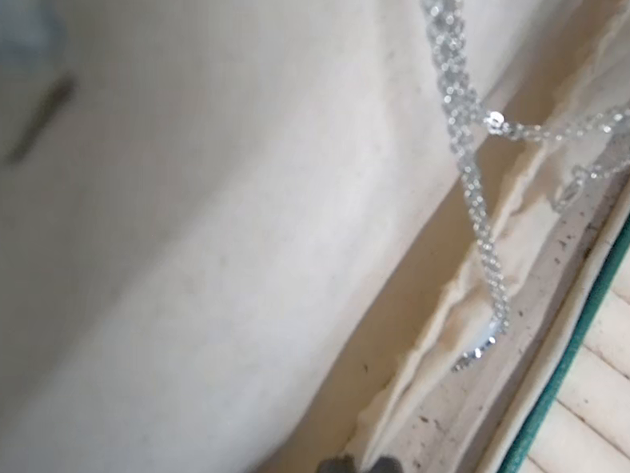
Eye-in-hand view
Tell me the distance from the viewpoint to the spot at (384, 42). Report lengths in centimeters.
6.3 centimeters.

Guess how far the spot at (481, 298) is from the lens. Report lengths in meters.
0.108 meters.

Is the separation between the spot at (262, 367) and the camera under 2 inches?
No.

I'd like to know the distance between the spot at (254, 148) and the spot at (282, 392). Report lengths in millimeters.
48 millimeters.

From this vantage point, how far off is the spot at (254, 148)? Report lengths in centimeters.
5.6 centimeters.

